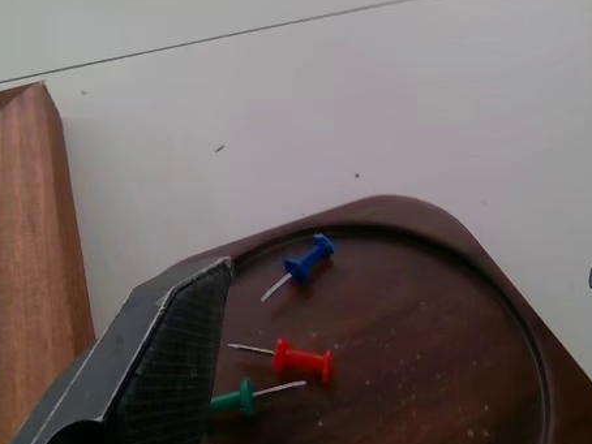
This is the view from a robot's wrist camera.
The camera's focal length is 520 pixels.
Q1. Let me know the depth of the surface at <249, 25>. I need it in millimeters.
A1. 245

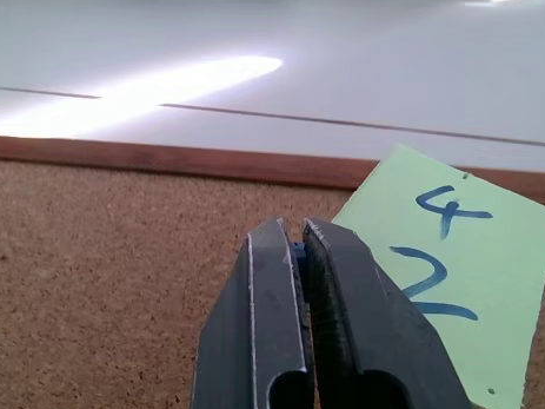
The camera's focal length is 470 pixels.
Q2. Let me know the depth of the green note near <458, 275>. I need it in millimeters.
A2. 128

